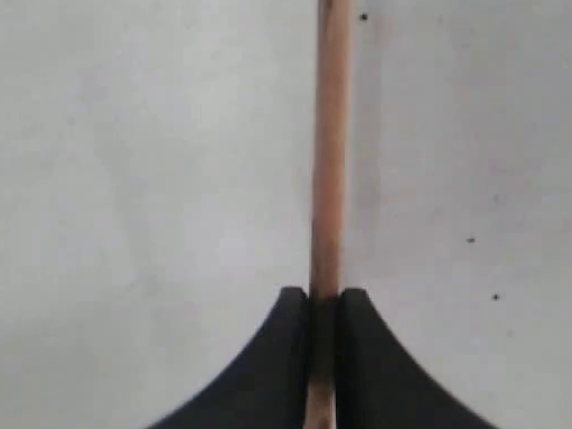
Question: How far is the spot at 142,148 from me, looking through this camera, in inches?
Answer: 5.5 inches from the camera.

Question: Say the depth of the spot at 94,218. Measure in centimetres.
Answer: Roughly 14.7 centimetres.

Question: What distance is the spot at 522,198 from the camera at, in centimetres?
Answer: Estimated at 13.6 centimetres.

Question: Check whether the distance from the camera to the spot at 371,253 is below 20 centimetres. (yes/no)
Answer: yes

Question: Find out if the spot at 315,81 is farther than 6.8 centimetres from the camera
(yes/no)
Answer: yes

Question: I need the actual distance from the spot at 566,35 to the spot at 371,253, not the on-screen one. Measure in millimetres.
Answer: The distance is about 69 millimetres.

